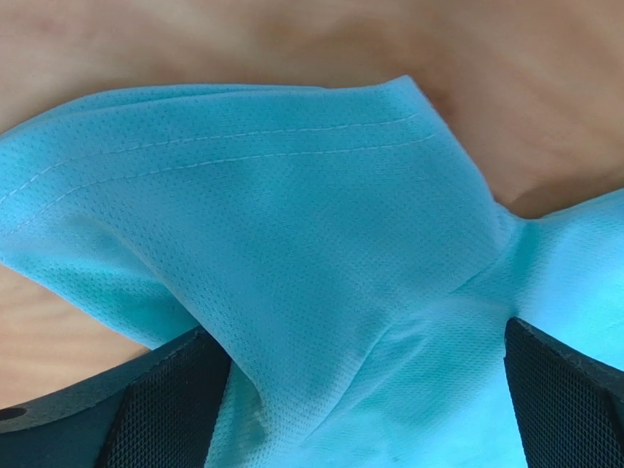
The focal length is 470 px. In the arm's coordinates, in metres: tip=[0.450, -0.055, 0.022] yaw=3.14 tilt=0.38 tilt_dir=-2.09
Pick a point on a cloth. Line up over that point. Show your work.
Cloth: at (278, 215)
Where the gripper would land: (367, 326)
Gap right in the picture ≈ -0.024 m
Gap up in the picture ≈ 0.039 m
Picture right, in the arm's axes = (cos(yaw), sin(yaw)) = (cos(3.14), sin(3.14)) = (-1.000, 0.002)
Picture up, in the arm's axes = (-sin(yaw), cos(yaw)) = (-0.002, -1.000)
Move = gap right × picture right + gap up × picture up = -0.024 × (-1.000, 0.002) + 0.039 × (-0.002, -1.000) = (0.024, -0.039) m
Target = tip + move = (0.450, -0.055) + (0.024, -0.039) = (0.474, -0.094) m
Distance to move = √(0.024² + (-0.039)²) = 0.046 m
Lined up to begin with (within 0.02 m)? 0.046 ≥ 0.02, so no
